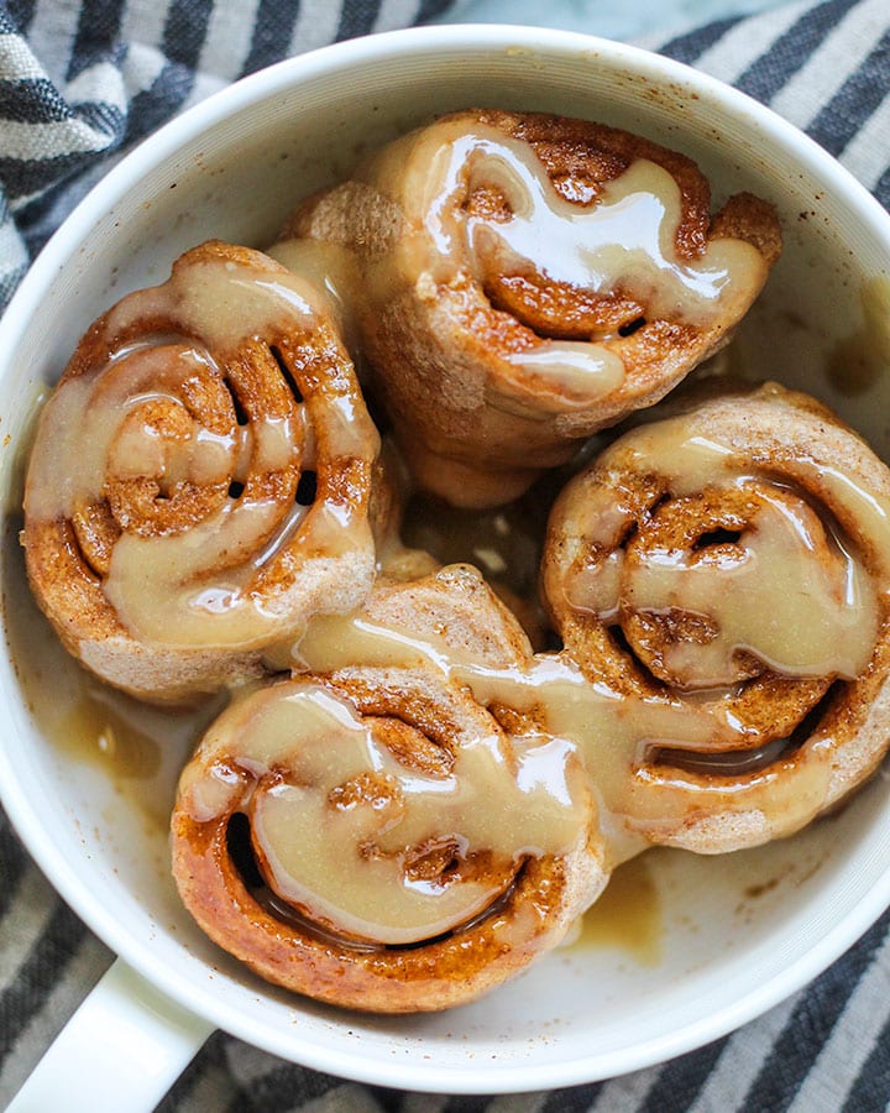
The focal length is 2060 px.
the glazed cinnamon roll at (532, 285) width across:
7.3 centimeters.
